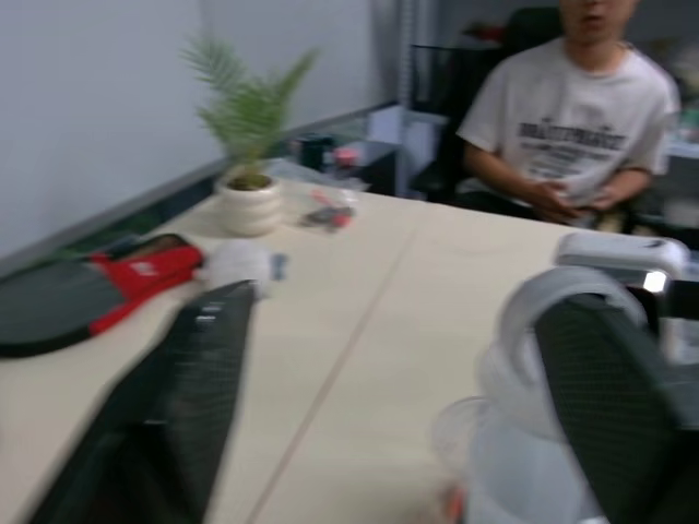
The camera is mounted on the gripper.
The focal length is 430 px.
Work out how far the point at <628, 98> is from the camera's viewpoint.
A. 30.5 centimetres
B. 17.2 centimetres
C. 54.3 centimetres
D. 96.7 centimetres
D. 96.7 centimetres
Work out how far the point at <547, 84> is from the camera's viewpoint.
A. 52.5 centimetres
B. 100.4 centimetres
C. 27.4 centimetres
B. 100.4 centimetres
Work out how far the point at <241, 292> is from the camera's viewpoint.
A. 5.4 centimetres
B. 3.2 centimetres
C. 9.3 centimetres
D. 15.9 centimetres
C. 9.3 centimetres
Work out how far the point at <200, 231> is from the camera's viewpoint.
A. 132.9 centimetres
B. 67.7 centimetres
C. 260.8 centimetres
B. 67.7 centimetres
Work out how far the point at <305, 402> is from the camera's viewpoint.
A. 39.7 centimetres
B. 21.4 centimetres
A. 39.7 centimetres
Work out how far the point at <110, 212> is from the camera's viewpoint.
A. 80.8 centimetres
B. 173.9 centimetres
A. 80.8 centimetres
